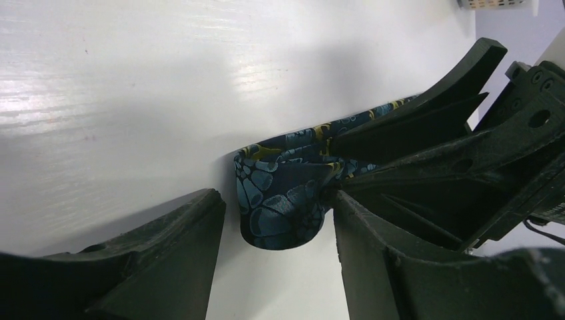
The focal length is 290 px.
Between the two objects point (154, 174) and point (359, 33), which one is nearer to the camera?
point (154, 174)

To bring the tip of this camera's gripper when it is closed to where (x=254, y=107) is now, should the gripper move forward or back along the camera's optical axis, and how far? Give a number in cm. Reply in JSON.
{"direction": "forward", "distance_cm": 2.2}

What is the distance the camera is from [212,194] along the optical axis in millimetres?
133

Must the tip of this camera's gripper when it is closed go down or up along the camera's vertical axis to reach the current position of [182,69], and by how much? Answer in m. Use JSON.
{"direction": "up", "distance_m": 0.062}

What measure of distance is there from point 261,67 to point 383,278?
0.142 metres

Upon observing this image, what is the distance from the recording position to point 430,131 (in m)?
0.194

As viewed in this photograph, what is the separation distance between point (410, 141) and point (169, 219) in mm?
164

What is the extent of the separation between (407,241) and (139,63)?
125mm

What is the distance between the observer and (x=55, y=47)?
103mm

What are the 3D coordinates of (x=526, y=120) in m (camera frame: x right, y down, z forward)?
(0.105, -0.019, 0.124)

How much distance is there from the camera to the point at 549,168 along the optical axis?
12.0cm

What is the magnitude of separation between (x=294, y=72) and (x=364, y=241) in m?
0.140

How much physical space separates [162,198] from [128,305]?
74mm

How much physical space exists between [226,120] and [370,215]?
92 millimetres

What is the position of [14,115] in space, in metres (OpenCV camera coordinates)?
(-0.091, -0.016, 0.095)

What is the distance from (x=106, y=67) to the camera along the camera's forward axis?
0.115 metres

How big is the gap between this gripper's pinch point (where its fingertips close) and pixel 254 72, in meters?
0.075

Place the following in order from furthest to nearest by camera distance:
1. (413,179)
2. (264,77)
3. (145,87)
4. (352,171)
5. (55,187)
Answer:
(352,171) > (264,77) > (413,179) > (145,87) > (55,187)

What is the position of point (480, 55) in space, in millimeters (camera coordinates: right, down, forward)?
(117, -65, 172)

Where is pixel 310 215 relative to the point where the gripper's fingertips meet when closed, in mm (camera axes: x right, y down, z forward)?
(17, 11, 3)

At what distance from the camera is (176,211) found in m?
0.109

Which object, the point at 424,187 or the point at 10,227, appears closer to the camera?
the point at 10,227

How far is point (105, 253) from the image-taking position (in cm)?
6.6

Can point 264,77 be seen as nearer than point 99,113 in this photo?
No

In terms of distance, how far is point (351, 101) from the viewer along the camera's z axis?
0.821 ft

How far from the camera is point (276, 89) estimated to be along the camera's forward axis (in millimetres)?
185

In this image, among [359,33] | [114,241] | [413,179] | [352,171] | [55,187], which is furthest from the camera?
[359,33]
